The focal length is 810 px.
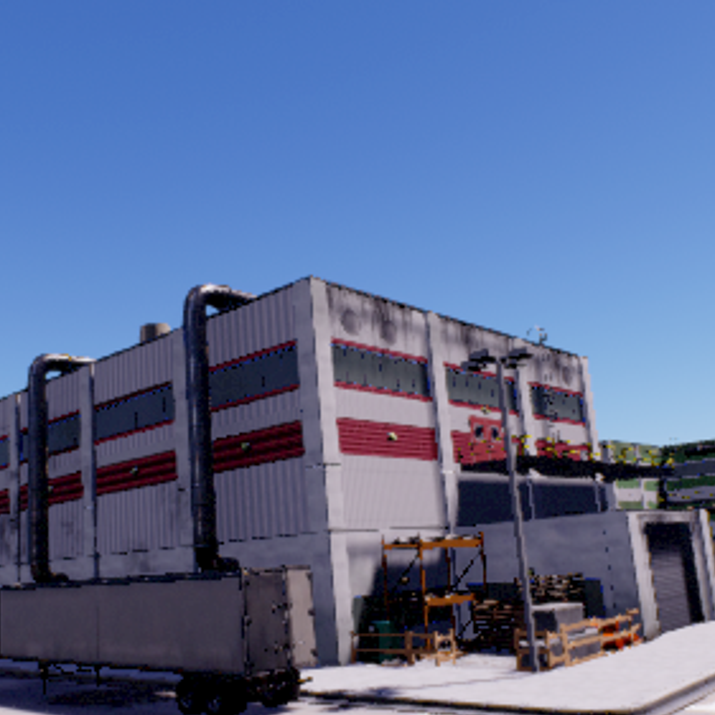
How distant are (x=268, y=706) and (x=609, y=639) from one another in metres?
12.2

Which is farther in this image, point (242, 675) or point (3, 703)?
point (3, 703)

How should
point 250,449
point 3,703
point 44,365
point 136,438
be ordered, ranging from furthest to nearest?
point 44,365, point 136,438, point 250,449, point 3,703

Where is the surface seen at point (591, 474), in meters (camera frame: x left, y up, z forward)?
(-13.60, -7.20, 48.54)

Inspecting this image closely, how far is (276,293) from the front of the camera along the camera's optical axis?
33971 mm

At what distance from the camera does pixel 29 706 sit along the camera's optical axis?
2598 centimetres

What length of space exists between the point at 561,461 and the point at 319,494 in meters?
14.0

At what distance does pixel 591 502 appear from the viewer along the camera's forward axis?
158 ft

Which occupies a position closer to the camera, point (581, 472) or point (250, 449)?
point (250, 449)

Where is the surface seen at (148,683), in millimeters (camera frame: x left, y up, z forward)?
(7736, -12135, 28751)

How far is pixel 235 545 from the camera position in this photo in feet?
110

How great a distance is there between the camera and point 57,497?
4314 centimetres

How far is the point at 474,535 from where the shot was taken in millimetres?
34943

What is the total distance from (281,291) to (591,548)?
1610 centimetres

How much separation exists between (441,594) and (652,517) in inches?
360

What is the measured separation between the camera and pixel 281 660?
21.4 metres

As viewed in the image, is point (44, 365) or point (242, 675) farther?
point (44, 365)

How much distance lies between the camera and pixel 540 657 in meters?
25.1

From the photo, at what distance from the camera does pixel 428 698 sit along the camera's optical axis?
21.3 m

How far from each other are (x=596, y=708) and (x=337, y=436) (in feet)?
50.1

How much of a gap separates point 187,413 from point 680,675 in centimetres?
2254

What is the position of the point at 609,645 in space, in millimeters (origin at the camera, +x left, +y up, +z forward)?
(-8776, -10296, 28658)

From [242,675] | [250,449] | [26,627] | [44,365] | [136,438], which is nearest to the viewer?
[242,675]
